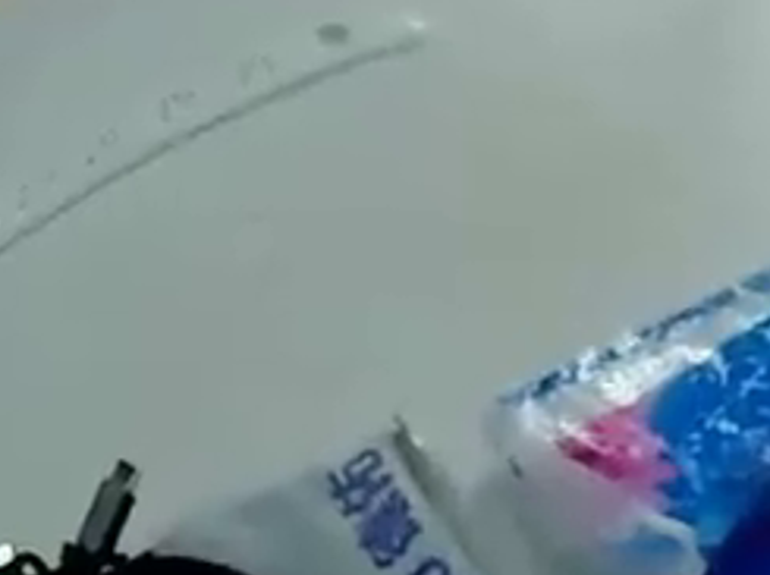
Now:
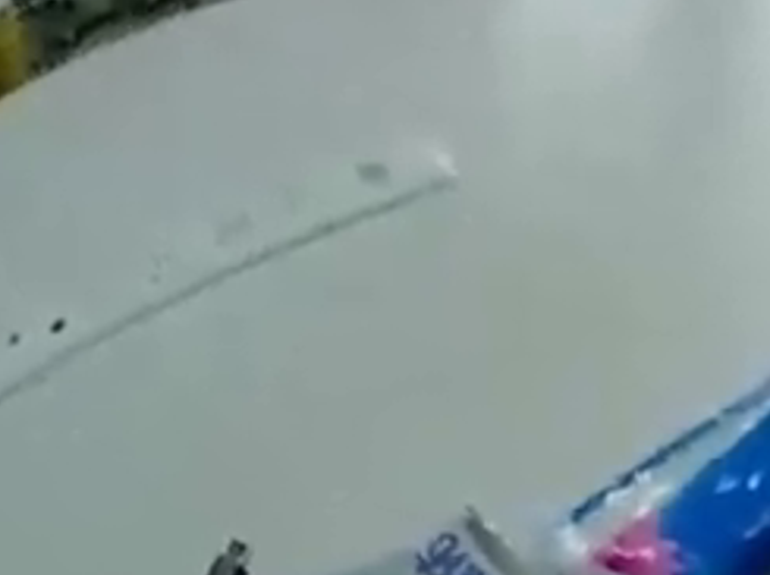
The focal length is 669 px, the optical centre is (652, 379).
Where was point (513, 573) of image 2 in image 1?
[443, 502]
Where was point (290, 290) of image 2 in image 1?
[231, 163]
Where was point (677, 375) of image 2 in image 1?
[673, 255]
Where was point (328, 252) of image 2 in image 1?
[277, 120]
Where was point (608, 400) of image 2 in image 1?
[588, 282]
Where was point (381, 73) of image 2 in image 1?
out of view
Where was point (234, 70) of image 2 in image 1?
out of view
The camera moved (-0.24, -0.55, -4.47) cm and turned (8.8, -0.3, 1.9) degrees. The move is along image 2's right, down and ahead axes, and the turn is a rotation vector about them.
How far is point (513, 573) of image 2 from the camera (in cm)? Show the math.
In image 1: (443, 502)
Lens distortion: too large to triangulate
Depth ≈ 18.0 cm
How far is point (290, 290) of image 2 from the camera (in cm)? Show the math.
In image 1: (231, 163)
Lens distortion: too large to triangulate
Depth ≈ 27.4 cm
